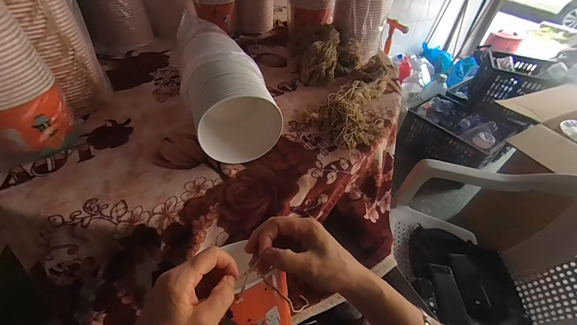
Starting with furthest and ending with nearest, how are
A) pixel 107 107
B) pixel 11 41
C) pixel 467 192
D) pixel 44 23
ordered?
1. pixel 467 192
2. pixel 107 107
3. pixel 44 23
4. pixel 11 41

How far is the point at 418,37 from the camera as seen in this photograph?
2.32 m

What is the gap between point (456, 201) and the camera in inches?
57.86

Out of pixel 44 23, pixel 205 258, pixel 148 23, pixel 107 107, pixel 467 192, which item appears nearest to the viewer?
pixel 205 258

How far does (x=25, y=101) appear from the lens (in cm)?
45.2

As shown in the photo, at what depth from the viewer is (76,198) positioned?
0.48 metres

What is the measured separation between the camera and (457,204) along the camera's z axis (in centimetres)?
146.4

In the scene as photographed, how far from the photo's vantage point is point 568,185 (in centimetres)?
64.1

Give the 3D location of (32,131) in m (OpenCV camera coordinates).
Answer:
(-0.495, -0.060, 0.499)

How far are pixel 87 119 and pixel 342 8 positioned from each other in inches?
30.78

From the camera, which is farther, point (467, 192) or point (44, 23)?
point (467, 192)

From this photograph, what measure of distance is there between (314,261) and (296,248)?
4.0cm

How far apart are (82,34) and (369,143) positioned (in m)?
0.70

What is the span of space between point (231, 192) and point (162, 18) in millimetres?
849

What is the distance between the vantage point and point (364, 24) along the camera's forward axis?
0.79 metres

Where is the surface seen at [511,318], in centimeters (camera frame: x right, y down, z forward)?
(59.4, 41.5, 68.6)

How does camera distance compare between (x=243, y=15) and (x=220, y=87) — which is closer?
(x=220, y=87)

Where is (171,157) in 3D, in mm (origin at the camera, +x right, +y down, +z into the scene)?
(-253, -11, 561)

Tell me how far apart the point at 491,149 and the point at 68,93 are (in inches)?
69.37

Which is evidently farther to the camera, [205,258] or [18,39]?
[18,39]

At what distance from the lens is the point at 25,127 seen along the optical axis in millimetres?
485

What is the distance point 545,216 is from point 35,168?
61.72 inches

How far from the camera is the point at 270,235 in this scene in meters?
0.29
